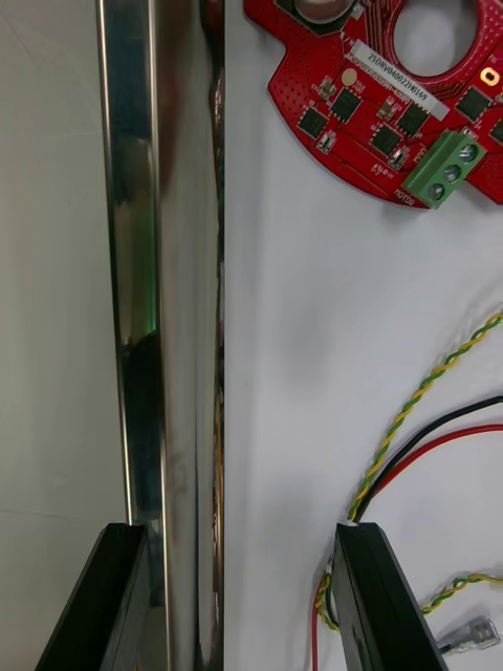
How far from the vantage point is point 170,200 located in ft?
0.303

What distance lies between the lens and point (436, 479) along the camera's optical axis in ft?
0.444

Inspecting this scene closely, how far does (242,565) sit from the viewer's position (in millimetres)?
153

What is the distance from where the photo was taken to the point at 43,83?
0.111 m

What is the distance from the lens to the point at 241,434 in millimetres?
137

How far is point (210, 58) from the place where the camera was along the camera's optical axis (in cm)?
9.8

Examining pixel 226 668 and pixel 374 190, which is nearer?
pixel 374 190

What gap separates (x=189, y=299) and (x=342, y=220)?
4.7 centimetres

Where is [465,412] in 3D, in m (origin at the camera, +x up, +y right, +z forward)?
(-0.024, 0.069, 0.127)

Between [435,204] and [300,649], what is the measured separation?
17.1cm

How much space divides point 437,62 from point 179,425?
112 mm

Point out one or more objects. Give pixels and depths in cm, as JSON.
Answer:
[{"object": "board", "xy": [387, 93], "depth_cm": 10.0}]

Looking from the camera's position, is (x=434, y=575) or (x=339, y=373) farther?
(x=434, y=575)

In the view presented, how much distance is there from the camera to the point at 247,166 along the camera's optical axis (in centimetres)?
11.2

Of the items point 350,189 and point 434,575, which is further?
point 434,575

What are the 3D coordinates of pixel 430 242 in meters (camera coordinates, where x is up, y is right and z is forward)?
(0.025, 0.052, 0.113)

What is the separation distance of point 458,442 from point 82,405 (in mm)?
124

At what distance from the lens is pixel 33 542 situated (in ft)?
0.536
